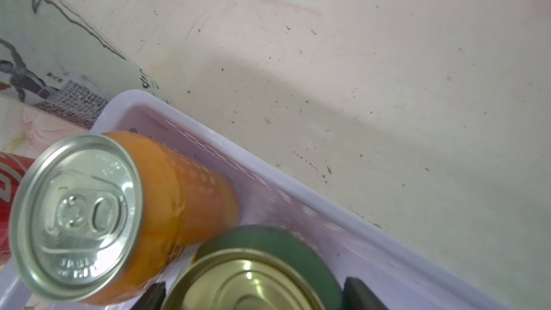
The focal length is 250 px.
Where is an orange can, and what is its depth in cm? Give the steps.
Location: (115, 201)
Opposite edges: (61, 140), (156, 275)
Size in pixels = sqrt((156 - 61)^2 + (275 - 140)^2) = 165 px
Physical size ≈ 6.1 cm
Distance = focal length * physical size / size in pixels = 250 * 6.1 / 165 = 9.2 cm
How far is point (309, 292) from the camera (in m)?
0.072
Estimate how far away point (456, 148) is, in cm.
17.9
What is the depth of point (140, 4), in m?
0.264
